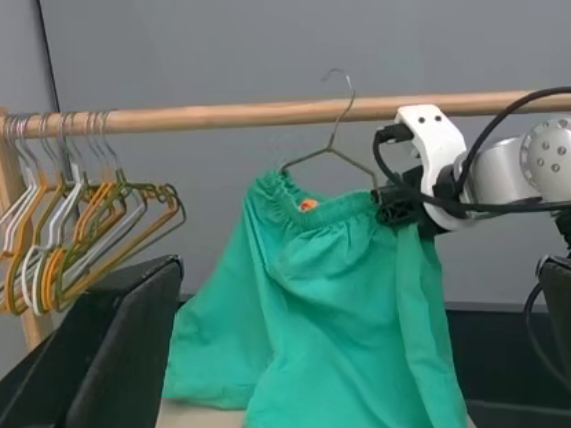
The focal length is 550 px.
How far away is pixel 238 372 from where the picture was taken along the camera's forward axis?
1.956 ft

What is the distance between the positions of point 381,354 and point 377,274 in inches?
3.26

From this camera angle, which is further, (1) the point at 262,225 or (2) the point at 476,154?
(1) the point at 262,225

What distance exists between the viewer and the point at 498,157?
0.404 meters

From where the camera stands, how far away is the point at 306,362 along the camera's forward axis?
21.91 inches

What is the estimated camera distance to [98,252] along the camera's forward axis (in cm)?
63.0

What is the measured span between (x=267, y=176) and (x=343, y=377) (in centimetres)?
23.0

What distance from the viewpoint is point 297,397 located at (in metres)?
0.542

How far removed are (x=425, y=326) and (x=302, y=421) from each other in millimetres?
163

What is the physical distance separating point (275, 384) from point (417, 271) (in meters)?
0.192

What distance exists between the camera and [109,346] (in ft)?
0.224

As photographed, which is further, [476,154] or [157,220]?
[157,220]

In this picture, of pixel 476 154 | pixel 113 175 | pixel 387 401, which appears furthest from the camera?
pixel 113 175

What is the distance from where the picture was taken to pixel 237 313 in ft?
2.035

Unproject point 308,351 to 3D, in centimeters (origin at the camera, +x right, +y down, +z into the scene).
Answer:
(2.4, 14.5, 56.0)

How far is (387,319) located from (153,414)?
0.459 metres

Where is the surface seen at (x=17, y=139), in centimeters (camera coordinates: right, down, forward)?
(-30.4, -8.4, 62.8)

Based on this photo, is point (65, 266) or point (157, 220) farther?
point (157, 220)

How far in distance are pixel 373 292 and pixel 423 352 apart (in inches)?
3.69

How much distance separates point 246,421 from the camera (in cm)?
51.2

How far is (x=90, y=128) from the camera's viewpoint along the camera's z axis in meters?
0.618

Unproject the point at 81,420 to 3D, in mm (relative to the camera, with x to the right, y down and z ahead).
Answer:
(-23, 24, 61)

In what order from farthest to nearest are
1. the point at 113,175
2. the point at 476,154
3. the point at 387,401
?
the point at 113,175
the point at 387,401
the point at 476,154
